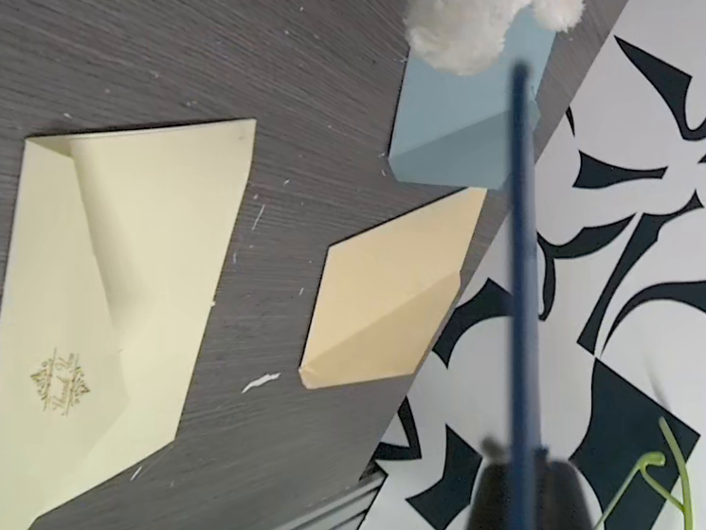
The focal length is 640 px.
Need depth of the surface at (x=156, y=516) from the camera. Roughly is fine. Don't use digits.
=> Five hundred fifteen millimetres.
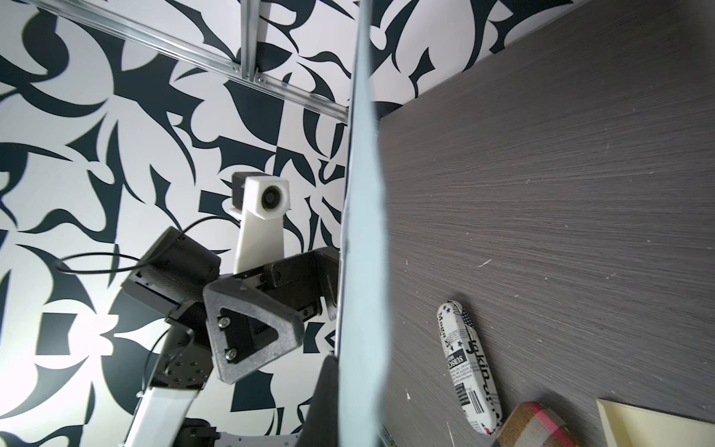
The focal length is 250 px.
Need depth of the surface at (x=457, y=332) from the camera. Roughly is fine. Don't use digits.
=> Three hundred sixty-seven millimetres.
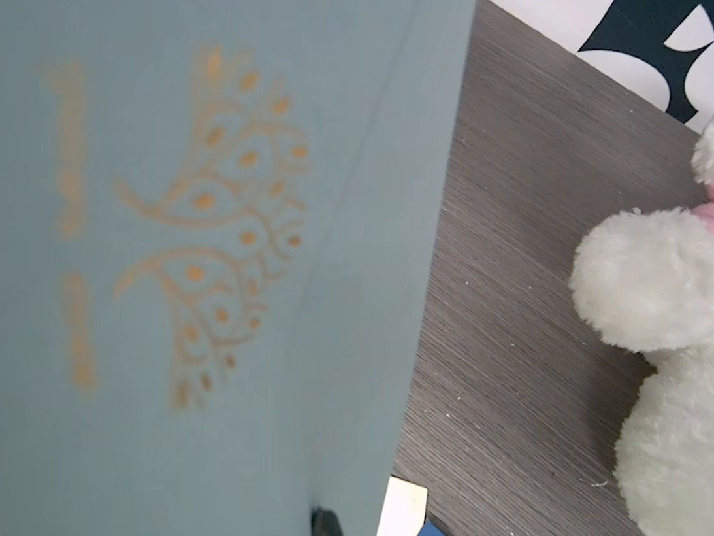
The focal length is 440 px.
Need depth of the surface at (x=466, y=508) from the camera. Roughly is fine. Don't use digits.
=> Two hundred ninety-one millimetres.
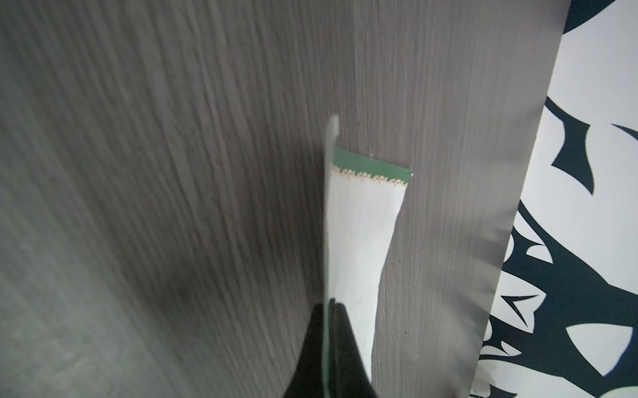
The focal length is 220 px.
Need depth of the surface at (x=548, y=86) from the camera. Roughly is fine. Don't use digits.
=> Three hundred sixteen millimetres.
